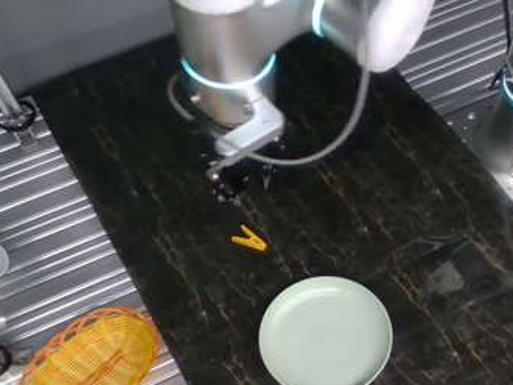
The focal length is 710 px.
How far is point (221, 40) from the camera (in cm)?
68.4
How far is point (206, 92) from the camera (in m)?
0.771
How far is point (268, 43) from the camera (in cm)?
73.1
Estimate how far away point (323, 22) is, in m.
0.723
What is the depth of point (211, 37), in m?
0.680
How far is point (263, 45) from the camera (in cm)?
72.2
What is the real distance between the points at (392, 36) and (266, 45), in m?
0.132
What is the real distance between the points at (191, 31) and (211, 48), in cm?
2.4
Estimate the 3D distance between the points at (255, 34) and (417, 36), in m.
0.169
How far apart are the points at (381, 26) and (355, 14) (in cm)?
3.0
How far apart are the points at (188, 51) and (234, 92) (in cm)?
6.9
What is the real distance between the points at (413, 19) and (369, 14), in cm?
4.7
